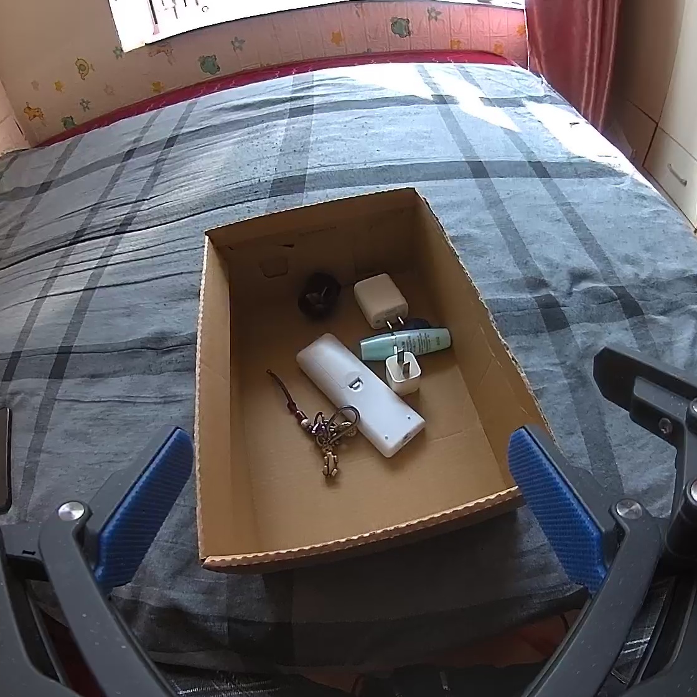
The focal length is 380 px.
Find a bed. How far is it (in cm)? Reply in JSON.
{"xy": [417, 150], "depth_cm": 61.3}
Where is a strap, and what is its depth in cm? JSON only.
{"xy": [325, 429], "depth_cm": 32.3}
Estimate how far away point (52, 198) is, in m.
0.703
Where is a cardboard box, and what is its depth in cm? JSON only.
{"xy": [201, 387], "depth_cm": 24.6}
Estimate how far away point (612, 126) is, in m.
1.132
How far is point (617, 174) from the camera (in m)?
0.530
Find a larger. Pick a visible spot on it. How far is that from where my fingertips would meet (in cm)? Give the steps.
Where the fingertips would meet: at (346, 418), depth ≈ 13.1 cm
Larger: at (379, 298), depth ≈ 38.8 cm
Ahead = object depth - fingertip depth = 38.8 - 13.1 = 25.7 cm
Right of the fingertips ≈ 3.3 cm
Down from the fingertips ≈ -5.5 cm
Distance = sqrt(ahead^2 + right^2 + down^2) = sqrt(25.7^2 + 3.3^2 + (-5.5)^2) = 26.5 cm
